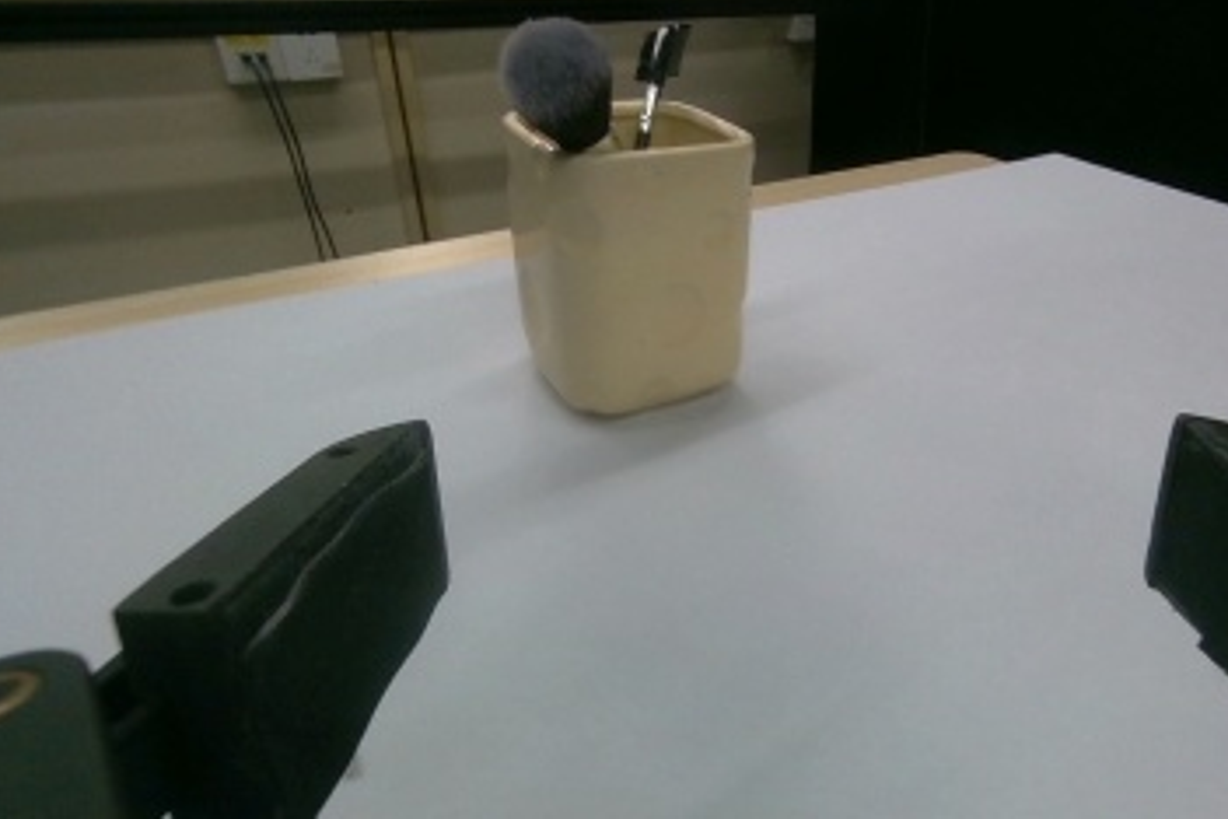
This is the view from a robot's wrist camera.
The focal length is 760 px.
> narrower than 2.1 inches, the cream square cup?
nope
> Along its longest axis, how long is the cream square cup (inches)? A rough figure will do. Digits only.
5
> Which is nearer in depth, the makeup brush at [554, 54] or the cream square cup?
makeup brush
